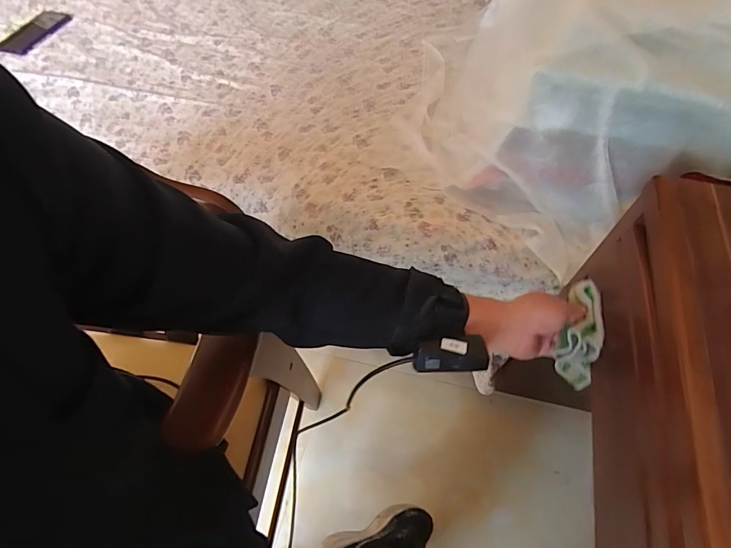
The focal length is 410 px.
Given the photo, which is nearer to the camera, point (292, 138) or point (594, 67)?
point (594, 67)

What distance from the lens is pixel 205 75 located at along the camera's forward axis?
0.91 metres

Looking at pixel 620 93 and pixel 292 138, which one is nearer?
pixel 620 93

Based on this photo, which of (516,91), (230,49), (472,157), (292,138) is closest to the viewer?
(516,91)

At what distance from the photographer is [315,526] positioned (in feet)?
2.93

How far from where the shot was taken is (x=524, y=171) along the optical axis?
64.3cm

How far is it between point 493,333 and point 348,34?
0.89 m

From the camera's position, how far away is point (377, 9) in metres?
1.06

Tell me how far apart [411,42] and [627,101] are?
64.3 centimetres

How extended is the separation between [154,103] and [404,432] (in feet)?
3.06

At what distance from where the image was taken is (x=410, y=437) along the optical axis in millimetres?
1027

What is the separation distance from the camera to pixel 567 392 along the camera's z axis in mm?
993

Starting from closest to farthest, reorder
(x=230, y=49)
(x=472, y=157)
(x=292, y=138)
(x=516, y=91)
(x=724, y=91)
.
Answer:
(x=724, y=91)
(x=516, y=91)
(x=472, y=157)
(x=292, y=138)
(x=230, y=49)

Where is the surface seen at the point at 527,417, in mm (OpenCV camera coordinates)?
(396, 350, 993)

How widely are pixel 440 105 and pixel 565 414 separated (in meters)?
0.77

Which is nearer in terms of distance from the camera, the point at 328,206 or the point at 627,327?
the point at 627,327

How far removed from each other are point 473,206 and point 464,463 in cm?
63.3

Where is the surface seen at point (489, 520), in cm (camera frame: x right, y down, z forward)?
(26.8, 53.2, 88.3)

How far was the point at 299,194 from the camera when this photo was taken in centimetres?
72.9

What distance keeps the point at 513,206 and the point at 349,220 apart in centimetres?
27.7

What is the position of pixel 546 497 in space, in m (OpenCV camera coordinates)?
(0.400, 0.494, 0.894)

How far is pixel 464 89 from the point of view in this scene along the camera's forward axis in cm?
83.7

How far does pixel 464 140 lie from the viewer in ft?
2.37
